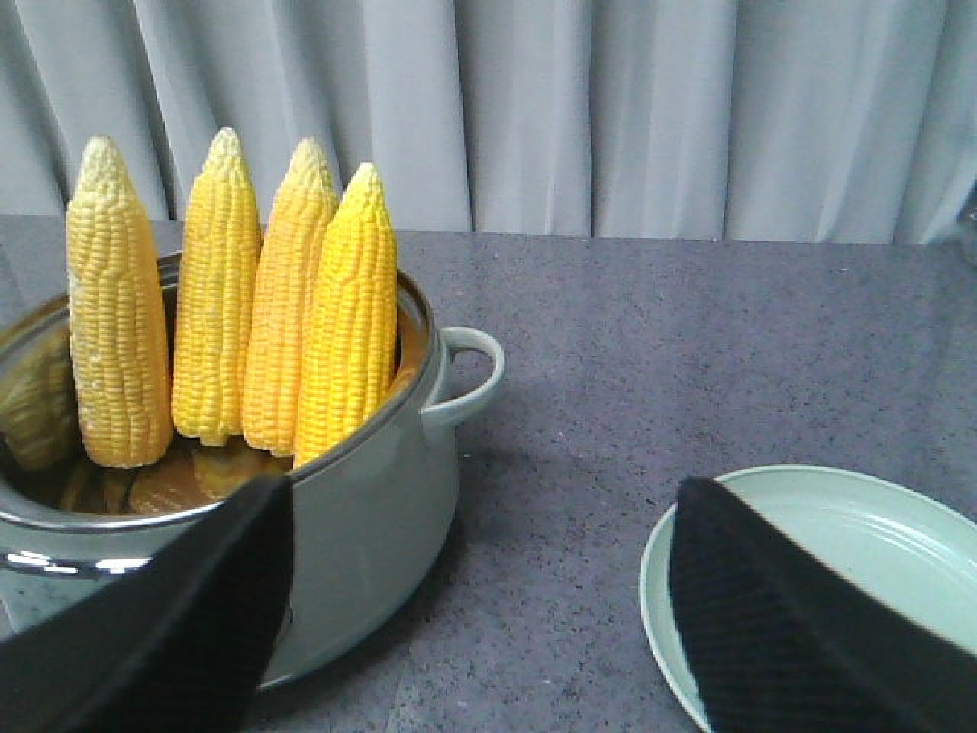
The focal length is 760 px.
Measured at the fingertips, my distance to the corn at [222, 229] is 36 cm.
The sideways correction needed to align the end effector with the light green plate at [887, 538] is 22 cm to the right.
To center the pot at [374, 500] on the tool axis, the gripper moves 5 cm to the left and 12 cm down.
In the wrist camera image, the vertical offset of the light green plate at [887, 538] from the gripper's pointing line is 18 cm down.
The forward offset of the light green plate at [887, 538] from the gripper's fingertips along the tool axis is 25 cm.
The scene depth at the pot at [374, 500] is 34 cm.
